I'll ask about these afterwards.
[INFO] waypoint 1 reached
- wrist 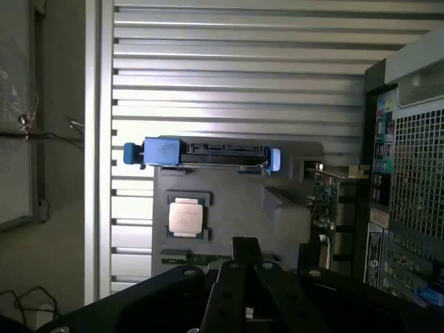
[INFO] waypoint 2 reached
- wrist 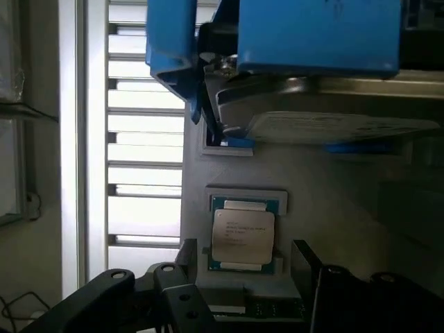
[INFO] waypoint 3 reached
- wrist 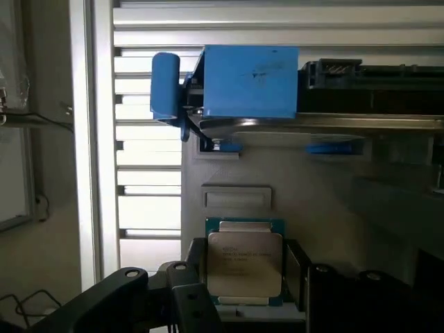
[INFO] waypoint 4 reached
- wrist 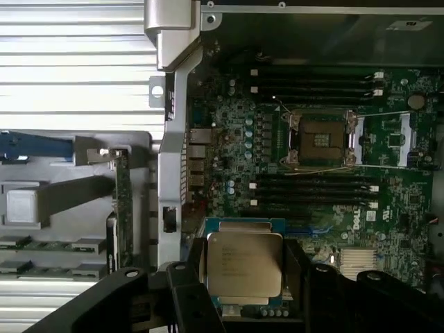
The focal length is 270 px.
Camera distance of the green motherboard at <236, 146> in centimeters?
34.9 cm
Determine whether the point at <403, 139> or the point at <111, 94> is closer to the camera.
the point at <403, 139>
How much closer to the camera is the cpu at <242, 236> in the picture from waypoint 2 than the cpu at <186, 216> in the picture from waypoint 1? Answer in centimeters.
15.4 cm
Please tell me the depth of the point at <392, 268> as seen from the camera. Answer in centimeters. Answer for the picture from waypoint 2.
20.0 cm
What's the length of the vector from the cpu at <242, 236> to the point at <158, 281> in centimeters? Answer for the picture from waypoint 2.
10.2 cm
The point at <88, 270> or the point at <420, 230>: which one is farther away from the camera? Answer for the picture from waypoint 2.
the point at <88, 270>
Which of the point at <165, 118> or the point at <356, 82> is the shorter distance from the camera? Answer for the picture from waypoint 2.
the point at <356, 82>
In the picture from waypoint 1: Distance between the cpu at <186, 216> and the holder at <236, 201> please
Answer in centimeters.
6.7 cm
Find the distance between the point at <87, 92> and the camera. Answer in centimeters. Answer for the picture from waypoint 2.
20.7 cm
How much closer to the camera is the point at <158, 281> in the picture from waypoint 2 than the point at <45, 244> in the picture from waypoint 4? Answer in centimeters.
27.4 cm
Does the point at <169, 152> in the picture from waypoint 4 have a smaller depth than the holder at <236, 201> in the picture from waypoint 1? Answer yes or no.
yes
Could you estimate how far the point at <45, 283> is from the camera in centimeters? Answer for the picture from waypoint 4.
37.6 cm
